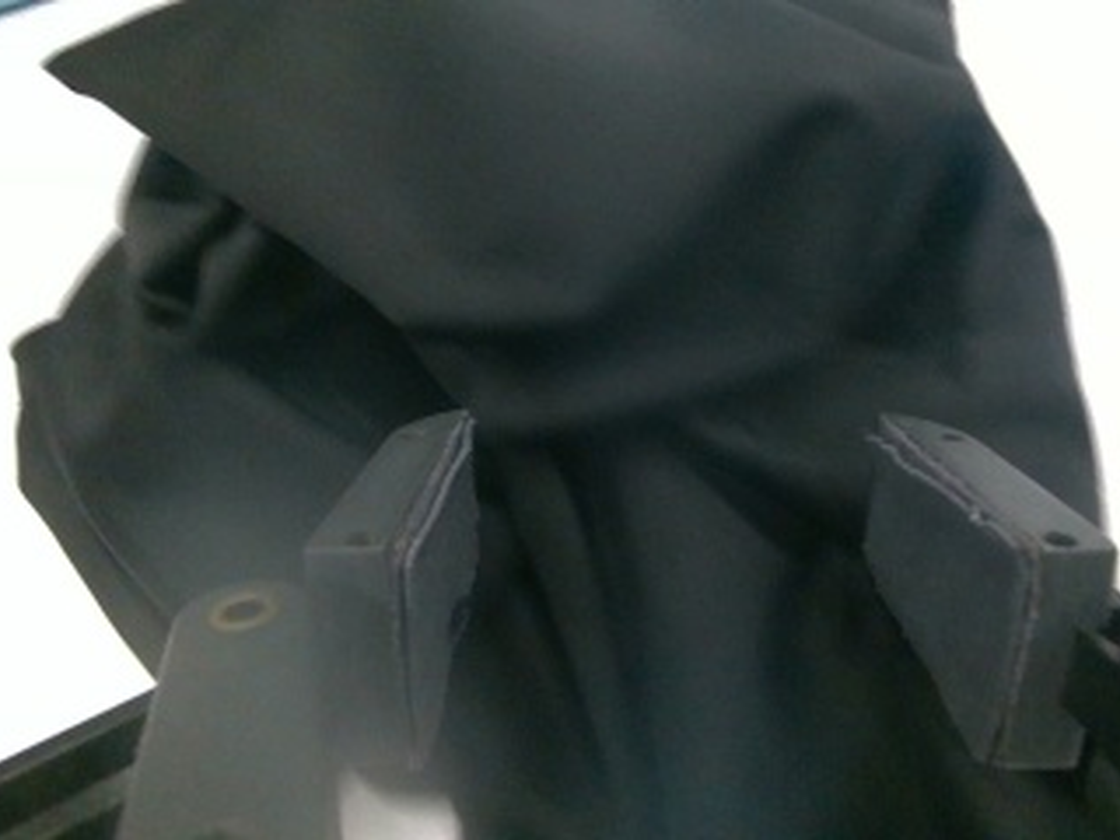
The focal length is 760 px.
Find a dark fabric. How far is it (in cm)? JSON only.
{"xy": [645, 225], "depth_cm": 13.8}
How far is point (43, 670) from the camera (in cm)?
13.2
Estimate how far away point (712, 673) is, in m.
0.097
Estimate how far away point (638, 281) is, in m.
0.137
